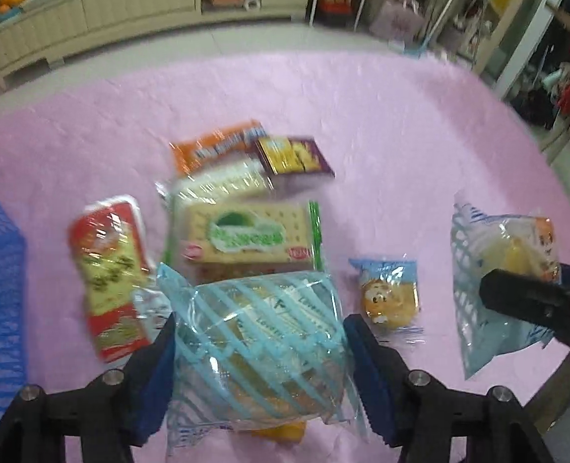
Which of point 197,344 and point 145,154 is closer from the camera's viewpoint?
point 197,344

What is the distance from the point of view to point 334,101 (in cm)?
37.8

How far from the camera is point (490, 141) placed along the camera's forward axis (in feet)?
1.34

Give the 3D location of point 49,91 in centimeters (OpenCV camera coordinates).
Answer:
(-102.6, -63.2, 93.6)

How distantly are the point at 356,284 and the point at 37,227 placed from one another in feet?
1.05

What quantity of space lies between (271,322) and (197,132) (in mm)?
280

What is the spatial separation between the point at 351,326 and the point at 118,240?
0.685ft

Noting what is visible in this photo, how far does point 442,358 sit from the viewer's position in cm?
23.5

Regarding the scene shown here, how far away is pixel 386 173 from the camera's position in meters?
0.33

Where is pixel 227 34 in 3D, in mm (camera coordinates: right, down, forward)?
(-263, -962, 1240)

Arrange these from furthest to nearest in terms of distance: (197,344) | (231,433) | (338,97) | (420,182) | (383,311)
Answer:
(338,97)
(420,182)
(383,311)
(231,433)
(197,344)

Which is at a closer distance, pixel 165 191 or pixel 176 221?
pixel 176 221

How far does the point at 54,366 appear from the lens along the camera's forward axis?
181 mm

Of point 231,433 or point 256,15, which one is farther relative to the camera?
point 256,15

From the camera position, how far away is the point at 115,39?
108.8 cm

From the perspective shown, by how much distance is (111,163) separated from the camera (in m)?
0.28

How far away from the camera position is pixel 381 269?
0.24m

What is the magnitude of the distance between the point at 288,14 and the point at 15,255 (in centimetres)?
167.9

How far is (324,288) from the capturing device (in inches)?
4.41

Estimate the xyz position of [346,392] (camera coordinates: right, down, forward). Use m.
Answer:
(0.022, 0.054, 0.091)

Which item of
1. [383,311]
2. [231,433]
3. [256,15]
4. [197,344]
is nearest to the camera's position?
[197,344]

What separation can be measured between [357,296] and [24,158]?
42.1 centimetres

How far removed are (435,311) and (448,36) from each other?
2102mm
